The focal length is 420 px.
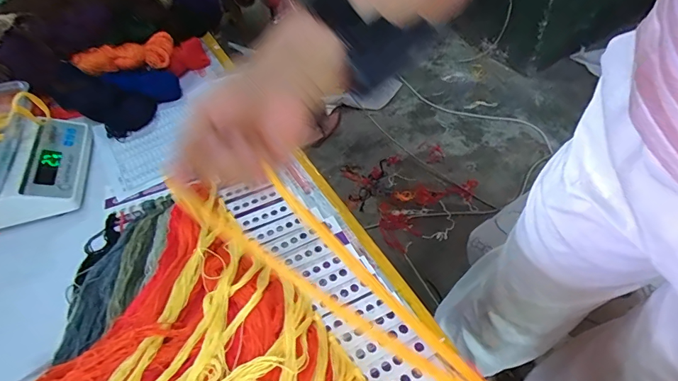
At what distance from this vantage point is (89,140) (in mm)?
727

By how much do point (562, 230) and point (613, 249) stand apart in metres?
0.05

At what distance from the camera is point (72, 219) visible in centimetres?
61.7

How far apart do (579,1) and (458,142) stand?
0.73 meters

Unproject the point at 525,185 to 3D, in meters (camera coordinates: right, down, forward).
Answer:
(0.627, -0.016, 1.414)

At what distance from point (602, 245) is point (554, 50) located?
1.60 metres

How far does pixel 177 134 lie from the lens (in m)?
0.74

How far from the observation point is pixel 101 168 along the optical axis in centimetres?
68.0

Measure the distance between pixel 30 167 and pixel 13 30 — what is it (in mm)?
301

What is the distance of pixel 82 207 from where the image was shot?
0.63 meters

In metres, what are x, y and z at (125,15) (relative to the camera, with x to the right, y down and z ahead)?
(-0.431, -0.352, 0.845)

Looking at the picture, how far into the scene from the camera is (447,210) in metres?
1.39

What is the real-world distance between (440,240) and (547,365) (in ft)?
1.86

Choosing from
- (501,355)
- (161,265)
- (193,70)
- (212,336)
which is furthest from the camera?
(193,70)

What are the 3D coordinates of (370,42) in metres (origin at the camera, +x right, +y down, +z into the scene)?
(0.021, -0.101, 0.285)

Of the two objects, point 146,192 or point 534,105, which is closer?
point 146,192

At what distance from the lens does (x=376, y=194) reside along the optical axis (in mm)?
1488

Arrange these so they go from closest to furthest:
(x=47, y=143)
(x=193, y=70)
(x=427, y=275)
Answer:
(x=47, y=143), (x=193, y=70), (x=427, y=275)

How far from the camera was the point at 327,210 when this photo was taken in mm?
589

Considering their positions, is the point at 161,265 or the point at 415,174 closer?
the point at 161,265

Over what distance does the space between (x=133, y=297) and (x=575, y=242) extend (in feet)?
1.69

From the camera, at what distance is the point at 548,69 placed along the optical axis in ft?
5.92

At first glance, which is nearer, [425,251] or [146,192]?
[146,192]
